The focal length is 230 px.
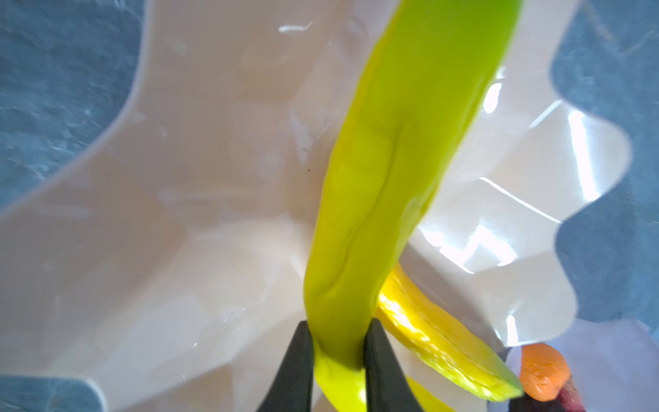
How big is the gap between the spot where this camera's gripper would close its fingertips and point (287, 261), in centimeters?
6.2

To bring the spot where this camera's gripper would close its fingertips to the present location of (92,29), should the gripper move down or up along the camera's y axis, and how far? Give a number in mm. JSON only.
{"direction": "up", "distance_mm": 114}

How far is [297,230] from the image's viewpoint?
0.142m

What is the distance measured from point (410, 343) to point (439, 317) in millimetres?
23

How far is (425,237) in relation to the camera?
165 mm

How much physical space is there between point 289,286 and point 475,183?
0.450 ft

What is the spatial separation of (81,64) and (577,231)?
41.0 centimetres

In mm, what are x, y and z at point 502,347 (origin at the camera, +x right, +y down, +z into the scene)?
(116, 93, 159)

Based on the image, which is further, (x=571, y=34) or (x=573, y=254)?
(x=573, y=254)

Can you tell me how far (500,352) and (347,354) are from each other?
0.464 ft

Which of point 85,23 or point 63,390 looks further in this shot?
point 63,390

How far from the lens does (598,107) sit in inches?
7.99

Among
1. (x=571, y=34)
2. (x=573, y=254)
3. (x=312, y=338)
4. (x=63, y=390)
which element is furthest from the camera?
(x=573, y=254)

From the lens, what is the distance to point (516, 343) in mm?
158

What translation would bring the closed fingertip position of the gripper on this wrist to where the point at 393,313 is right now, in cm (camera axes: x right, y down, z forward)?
(3.4, 0.7, 3.5)

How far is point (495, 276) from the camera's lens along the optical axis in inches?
6.42

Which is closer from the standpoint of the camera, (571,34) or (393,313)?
(393,313)

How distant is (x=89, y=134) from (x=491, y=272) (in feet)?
0.778

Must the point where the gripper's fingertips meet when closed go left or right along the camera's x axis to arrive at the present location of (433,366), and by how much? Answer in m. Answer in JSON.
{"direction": "right", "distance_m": 0.059}

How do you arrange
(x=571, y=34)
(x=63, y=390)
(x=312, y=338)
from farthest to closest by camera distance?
(x=571, y=34) > (x=63, y=390) > (x=312, y=338)

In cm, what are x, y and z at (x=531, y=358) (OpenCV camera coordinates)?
(23.2, 17.2, 27.2)

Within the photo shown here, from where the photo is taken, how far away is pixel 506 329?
0.523ft

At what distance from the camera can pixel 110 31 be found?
0.301ft

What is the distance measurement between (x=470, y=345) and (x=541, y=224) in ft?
0.282

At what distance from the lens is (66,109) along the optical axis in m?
0.094

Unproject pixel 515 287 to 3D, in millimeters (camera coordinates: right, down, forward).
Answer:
(124, 54, 158)

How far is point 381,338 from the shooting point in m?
0.085
